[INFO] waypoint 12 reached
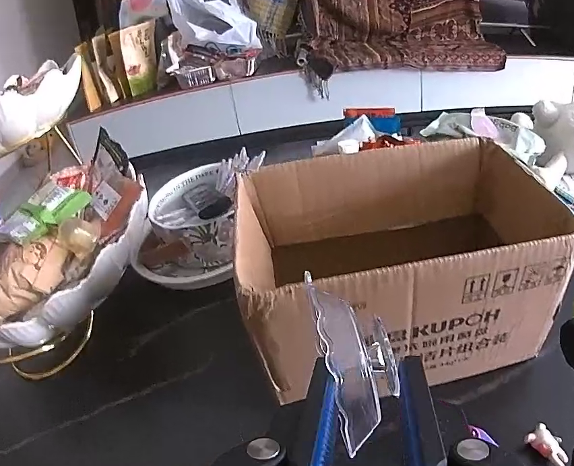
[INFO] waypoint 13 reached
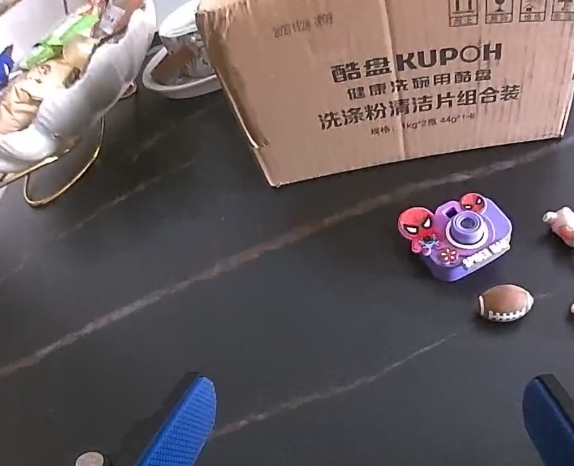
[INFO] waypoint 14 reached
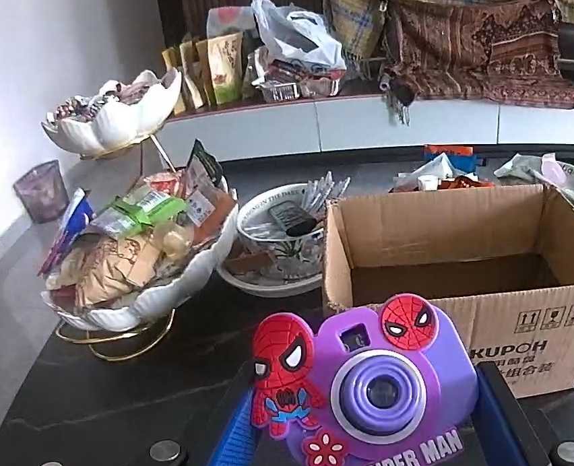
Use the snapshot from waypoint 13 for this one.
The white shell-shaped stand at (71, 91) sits thirty-three centimetres from the camera.
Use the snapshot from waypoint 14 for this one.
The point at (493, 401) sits nine centimetres from the camera.
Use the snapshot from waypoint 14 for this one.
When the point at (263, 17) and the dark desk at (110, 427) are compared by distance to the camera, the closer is the dark desk at (110, 427).
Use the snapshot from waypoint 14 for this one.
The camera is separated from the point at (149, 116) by forty-eight centimetres.
